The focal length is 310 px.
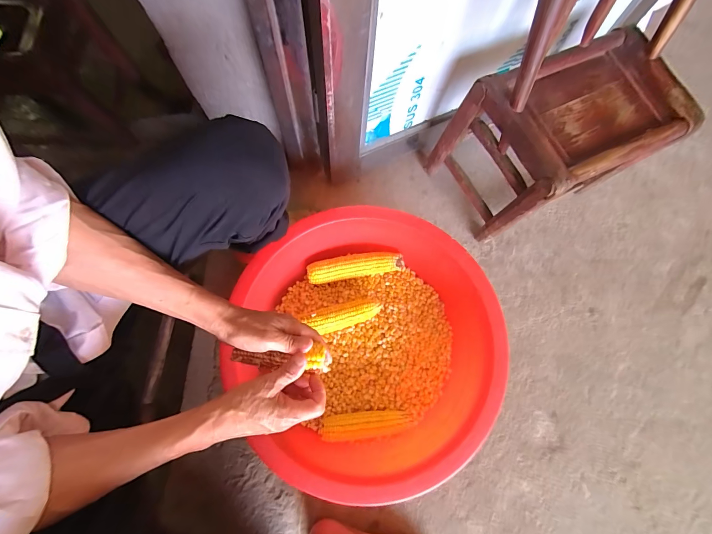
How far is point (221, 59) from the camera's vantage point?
574 millimetres

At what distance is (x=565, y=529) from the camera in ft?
2.021

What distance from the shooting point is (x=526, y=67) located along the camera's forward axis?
475mm

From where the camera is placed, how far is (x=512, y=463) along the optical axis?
0.650 metres

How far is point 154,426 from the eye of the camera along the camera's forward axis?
0.328m

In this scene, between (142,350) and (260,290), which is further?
(260,290)

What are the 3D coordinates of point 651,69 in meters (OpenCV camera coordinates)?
(0.557, -0.373, 0.584)

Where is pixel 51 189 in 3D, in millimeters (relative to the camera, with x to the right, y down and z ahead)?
(-290, -74, 295)

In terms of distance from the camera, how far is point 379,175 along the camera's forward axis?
82.4cm

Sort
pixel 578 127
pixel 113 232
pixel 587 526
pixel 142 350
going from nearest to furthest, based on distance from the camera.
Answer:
pixel 113 232
pixel 142 350
pixel 578 127
pixel 587 526

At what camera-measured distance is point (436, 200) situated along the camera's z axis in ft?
2.700

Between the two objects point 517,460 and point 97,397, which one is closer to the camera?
point 97,397

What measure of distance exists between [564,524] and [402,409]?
0.386m

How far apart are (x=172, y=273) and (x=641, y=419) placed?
95.9 centimetres

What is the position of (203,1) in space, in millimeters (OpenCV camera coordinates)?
(-237, -414, 482)

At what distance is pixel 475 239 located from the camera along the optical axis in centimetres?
77.9

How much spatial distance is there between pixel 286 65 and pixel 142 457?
596 mm

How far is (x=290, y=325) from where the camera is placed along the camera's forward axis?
40.7 cm

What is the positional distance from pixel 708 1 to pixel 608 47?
2.907 feet

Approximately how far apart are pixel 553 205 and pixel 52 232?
3.195ft

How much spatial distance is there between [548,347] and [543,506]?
12.61 inches

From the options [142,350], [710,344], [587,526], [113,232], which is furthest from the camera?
[710,344]

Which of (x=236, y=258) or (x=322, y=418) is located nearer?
(x=322, y=418)
